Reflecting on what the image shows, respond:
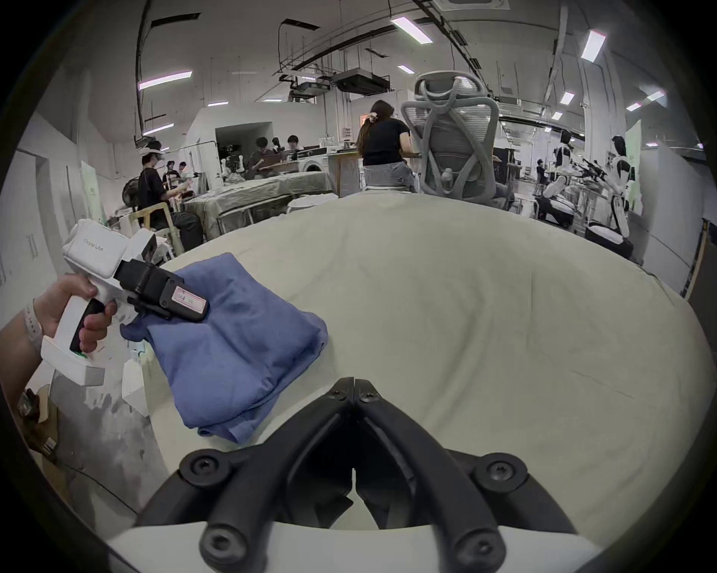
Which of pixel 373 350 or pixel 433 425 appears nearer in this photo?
pixel 433 425

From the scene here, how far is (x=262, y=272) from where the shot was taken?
1.272 ft

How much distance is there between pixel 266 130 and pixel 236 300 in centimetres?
731.3

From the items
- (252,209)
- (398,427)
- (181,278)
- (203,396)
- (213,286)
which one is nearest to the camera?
(398,427)

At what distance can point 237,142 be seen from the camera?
4.671 meters

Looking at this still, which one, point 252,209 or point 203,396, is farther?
point 252,209

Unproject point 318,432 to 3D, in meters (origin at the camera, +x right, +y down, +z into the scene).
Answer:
(-0.013, 0.049, 0.060)

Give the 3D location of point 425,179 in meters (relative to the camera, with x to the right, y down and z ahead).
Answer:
(0.392, -0.629, 1.113)

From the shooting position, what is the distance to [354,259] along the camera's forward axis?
406mm

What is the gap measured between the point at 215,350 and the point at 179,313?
2.61 inches

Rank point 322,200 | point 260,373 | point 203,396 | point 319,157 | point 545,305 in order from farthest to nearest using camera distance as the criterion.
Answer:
point 319,157 > point 322,200 > point 545,305 > point 260,373 > point 203,396

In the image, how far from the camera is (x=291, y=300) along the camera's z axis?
307 millimetres

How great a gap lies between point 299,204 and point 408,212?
0.699 meters

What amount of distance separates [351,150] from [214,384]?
244.7 cm

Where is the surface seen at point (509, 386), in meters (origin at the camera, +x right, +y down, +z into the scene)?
(0.151, 0.100, 0.164)

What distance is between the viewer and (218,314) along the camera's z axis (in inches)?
8.09

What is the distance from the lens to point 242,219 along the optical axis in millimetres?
1377

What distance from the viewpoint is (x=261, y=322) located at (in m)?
0.199

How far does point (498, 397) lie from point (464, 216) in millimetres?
653

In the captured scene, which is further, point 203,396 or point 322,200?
point 322,200

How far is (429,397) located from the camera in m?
0.171

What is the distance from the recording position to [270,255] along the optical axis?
0.454 meters

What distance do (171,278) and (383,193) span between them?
3.281ft
